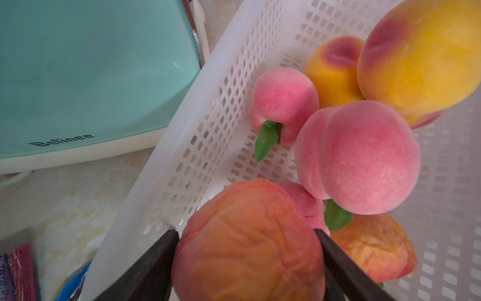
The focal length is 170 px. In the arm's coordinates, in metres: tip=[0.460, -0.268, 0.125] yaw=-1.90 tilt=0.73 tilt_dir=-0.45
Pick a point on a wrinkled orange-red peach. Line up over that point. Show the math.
Wrinkled orange-red peach: pixel (249, 250)
Where the gripper would land: (242, 240)
Offset right in the picture ~ -0.001 m
Offset up in the picture ~ 0.005 m (measured in the arm's xy plane; from this camera angle, the point appears below the landing spot)
Picture right, in the arm's axes = (cos(yaw), sin(yaw)) = (cos(-1.90), sin(-1.90)) = (-0.323, -0.946)
Picture up, in the arm's axes = (-sin(yaw), cos(yaw)) = (0.946, -0.323)
Move = offset right * picture right + offset up * picture up = -0.001 * (-0.323, -0.946) + 0.005 * (0.946, -0.323) = (0.005, -0.001) m
Goal = tip + move = (0.460, -0.268) + (0.005, -0.001) = (0.465, -0.269) m
Length of the move = sqrt(0.005**2 + (-0.001)**2) = 0.005 m
Already lined up (within 0.02 m)? 0.005 < 0.02, so yes
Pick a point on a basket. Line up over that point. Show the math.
Basket: pixel (203, 155)
Where the gripper would land: (242, 240)
Offset right in the picture ~ -0.029 m
Offset up in the picture ~ 0.053 m
Picture right, in the arm's axes = (cos(yaw), sin(yaw)) = (cos(-1.90), sin(-1.90)) = (-0.323, -0.946)
Picture up, in the arm's axes = (-sin(yaw), cos(yaw)) = (0.946, -0.323)
Move = offset right * picture right + offset up * picture up = -0.029 * (-0.323, -0.946) + 0.053 * (0.946, -0.323) = (0.060, 0.010) m
Goal = tip + move = (0.460, -0.268) + (0.060, 0.010) = (0.520, -0.258) m
Length of the move = sqrt(0.060**2 + 0.010**2) = 0.061 m
Already lined up (within 0.02 m)? 0.061 >= 0.02, so no
